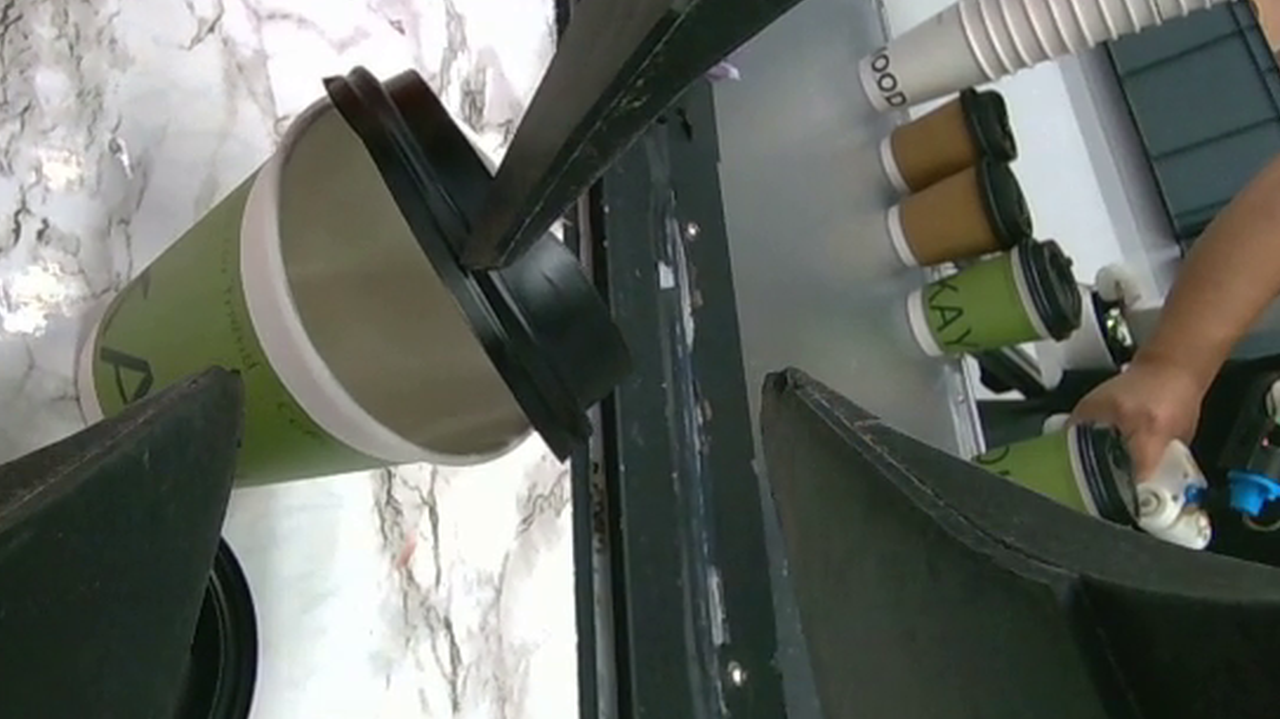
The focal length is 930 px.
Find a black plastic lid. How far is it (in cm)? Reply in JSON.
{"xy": [1007, 206], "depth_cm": 78.5}
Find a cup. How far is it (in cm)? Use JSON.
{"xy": [1007, 300], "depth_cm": 75.5}
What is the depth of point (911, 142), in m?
0.885
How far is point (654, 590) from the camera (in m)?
0.416
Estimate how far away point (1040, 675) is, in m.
0.069
